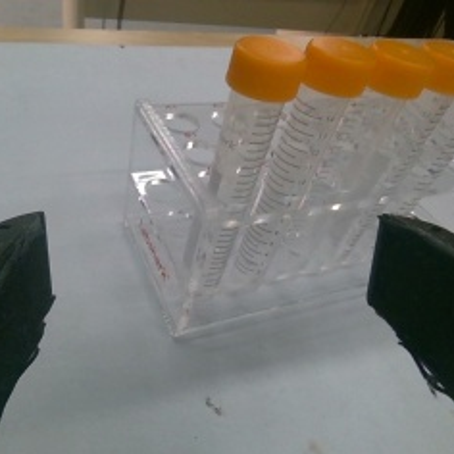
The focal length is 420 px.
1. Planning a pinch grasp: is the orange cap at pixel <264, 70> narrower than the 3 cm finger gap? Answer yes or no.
Yes.
